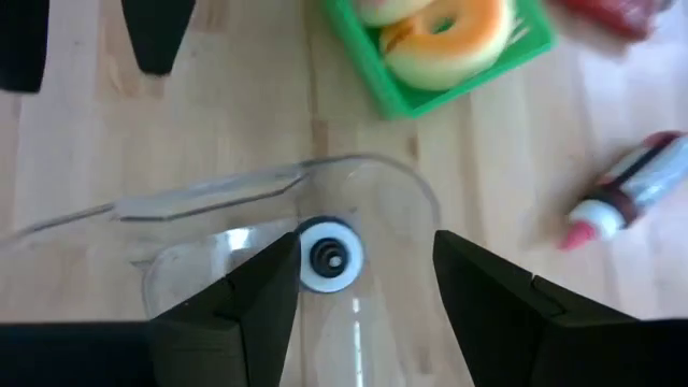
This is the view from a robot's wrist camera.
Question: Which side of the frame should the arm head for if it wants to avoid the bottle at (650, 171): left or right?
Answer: left

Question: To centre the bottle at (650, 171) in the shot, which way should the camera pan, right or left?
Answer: right

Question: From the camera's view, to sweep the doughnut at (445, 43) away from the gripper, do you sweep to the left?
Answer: no

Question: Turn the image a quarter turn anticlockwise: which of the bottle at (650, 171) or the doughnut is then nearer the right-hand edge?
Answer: the bottle

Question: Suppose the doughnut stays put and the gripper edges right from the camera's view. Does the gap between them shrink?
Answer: yes

